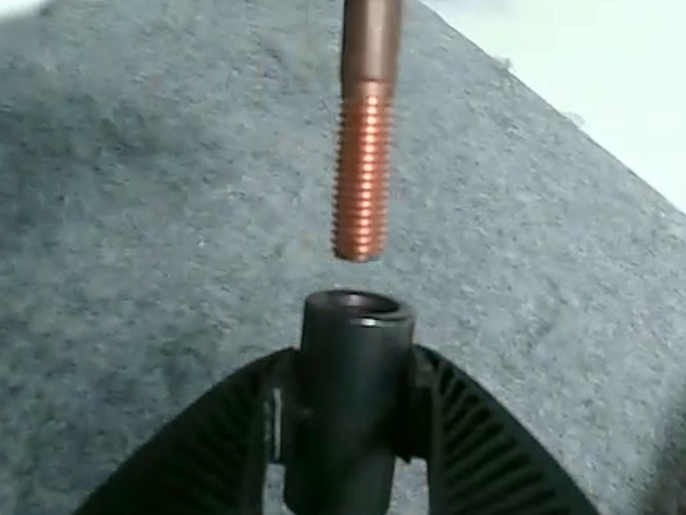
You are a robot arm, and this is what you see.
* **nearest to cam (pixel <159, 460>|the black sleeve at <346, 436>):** pixel <159, 460>
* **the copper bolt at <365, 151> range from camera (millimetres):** 112
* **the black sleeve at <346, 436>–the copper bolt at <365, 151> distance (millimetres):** 47
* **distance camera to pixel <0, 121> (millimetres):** 275
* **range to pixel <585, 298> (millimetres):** 337
